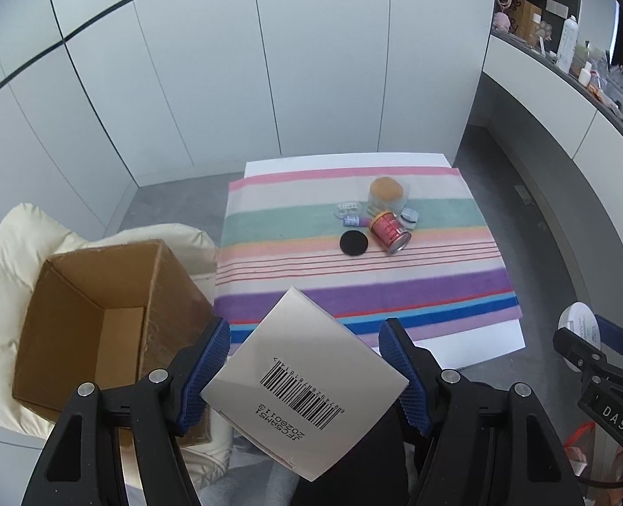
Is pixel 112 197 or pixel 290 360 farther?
pixel 112 197

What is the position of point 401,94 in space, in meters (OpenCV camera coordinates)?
(0.383, -0.663, 0.948)

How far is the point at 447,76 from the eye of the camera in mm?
842

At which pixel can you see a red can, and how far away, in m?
[388, 232], 0.462 m

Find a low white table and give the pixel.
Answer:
(471,348)

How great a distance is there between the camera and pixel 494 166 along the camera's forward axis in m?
1.310

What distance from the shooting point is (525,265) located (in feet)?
3.122

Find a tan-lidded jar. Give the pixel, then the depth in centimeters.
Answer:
[387, 195], 52.1 centimeters

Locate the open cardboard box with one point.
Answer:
[99,321]

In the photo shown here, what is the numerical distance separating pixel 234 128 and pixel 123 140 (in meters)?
0.629

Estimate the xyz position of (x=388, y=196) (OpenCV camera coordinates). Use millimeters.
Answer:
(155, -113, 521)

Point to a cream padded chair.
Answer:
[20,247]

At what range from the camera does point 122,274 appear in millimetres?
375

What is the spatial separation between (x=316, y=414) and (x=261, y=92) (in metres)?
1.147

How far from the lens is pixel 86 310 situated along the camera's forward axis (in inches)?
16.44

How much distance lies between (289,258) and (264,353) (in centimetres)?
42.3

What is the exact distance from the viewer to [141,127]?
40.11 inches

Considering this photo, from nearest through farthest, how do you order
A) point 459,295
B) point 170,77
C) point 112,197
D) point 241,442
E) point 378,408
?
point 378,408 < point 459,295 < point 241,442 < point 170,77 < point 112,197

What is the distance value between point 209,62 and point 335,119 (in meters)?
0.593

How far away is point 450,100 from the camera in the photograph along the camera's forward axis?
3.083ft

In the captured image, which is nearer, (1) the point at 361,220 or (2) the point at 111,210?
(1) the point at 361,220

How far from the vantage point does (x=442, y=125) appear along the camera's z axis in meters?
1.059

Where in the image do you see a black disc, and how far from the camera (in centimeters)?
(354, 244), 50.2 centimeters
